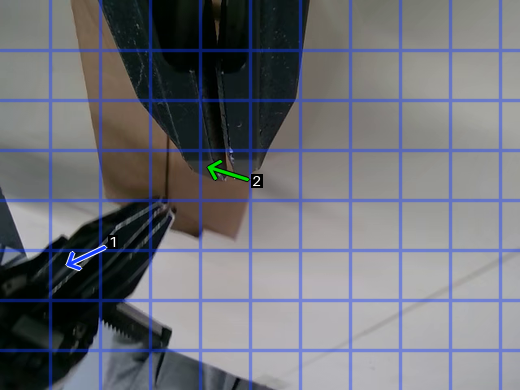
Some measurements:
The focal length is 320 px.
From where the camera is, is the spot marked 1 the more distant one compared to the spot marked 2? yes
